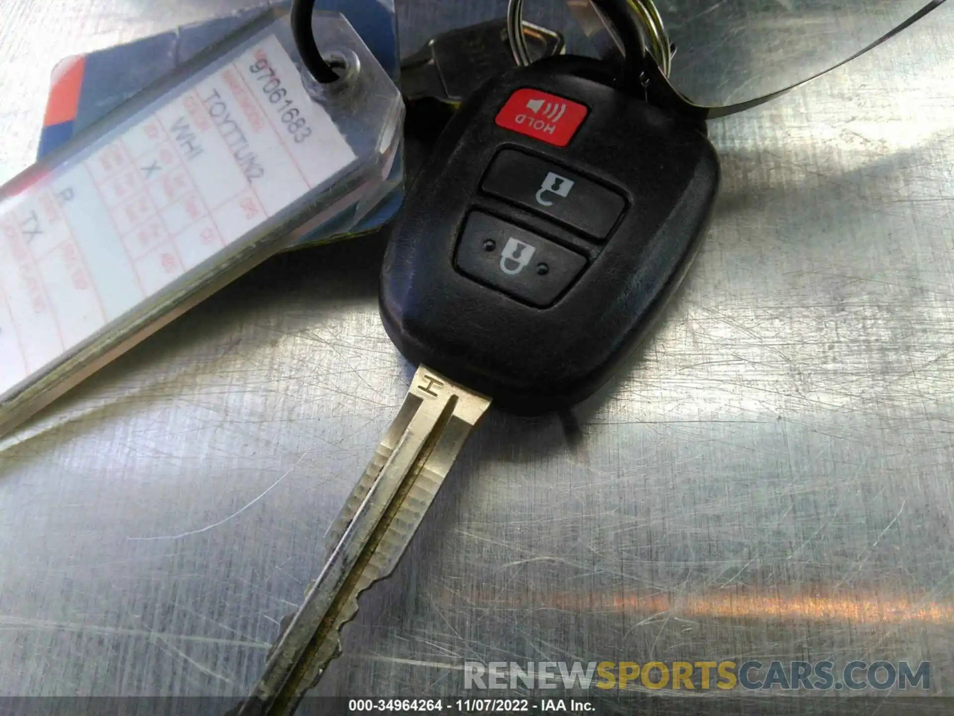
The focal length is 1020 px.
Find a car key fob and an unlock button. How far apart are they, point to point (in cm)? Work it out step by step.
Car key fob: at (547, 234), depth ≈ 14.3 cm
Unlock button: at (554, 193), depth ≈ 14.5 cm
Gap across the image ≈ 0.6 cm
Depth gap = 14.5 - 14.3 = 0.2 cm
Total distance = √(gap across the image² + depth gap²) = √(0.6² + 0.2²) = 0.6 cm
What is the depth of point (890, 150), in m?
0.174
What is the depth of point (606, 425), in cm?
15.5
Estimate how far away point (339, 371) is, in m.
0.160
